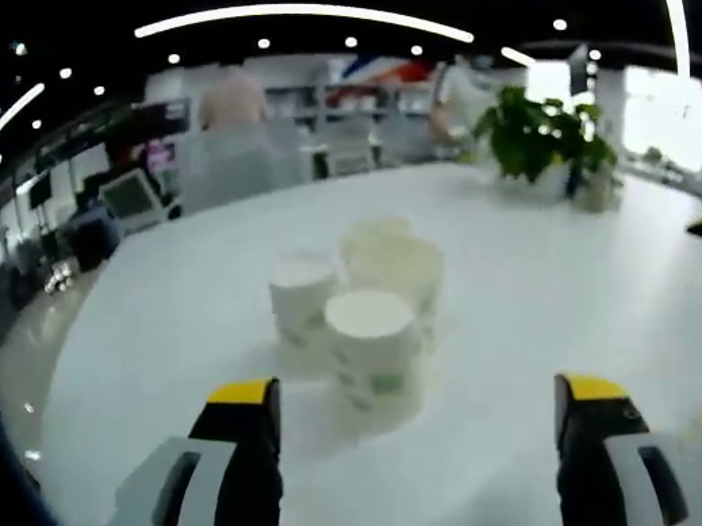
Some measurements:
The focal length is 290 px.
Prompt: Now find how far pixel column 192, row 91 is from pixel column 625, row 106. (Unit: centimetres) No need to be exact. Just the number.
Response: 748

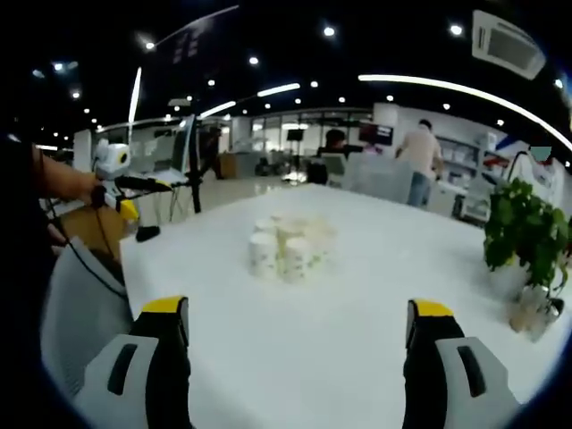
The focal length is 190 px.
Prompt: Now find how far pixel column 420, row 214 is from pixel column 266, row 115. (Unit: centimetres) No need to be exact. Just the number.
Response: 576

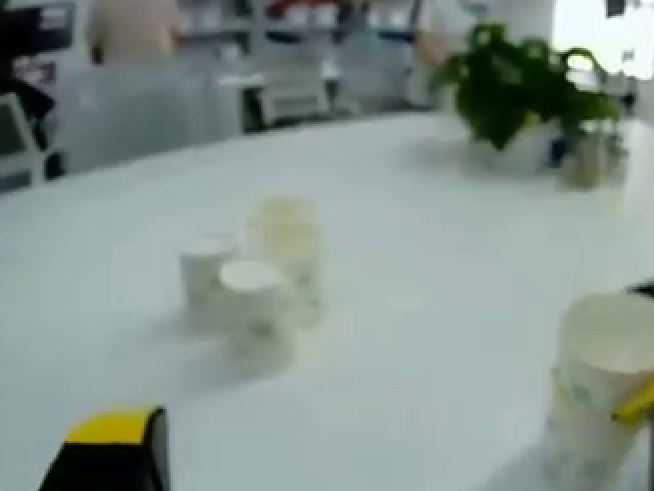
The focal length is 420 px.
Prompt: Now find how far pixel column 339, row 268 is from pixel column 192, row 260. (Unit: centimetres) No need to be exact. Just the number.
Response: 19

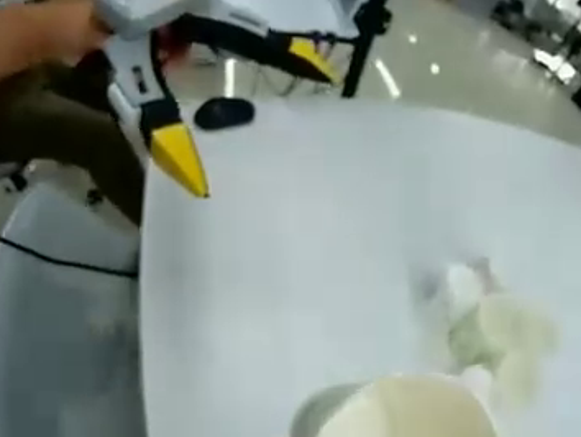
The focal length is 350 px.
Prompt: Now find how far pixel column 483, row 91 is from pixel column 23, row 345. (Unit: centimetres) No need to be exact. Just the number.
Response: 325

